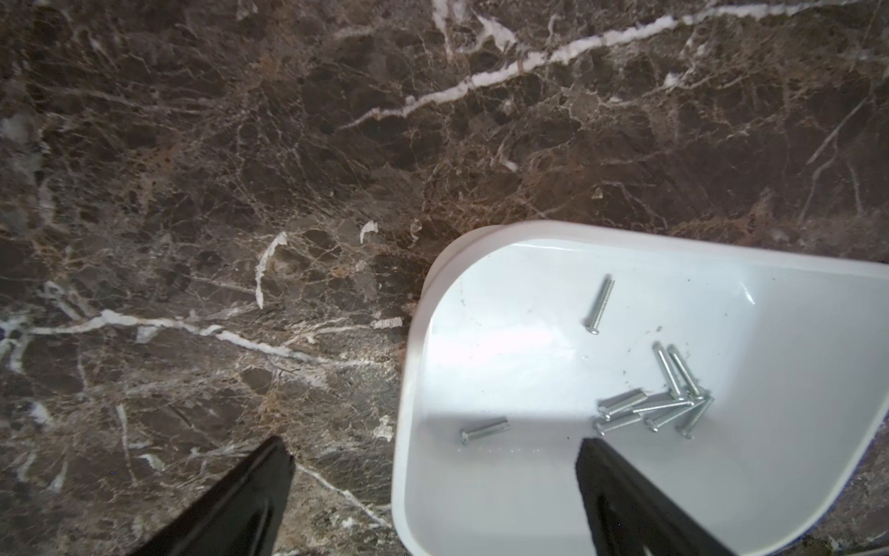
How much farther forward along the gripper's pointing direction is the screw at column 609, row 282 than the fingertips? 4.0 in
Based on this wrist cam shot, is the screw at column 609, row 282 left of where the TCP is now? no
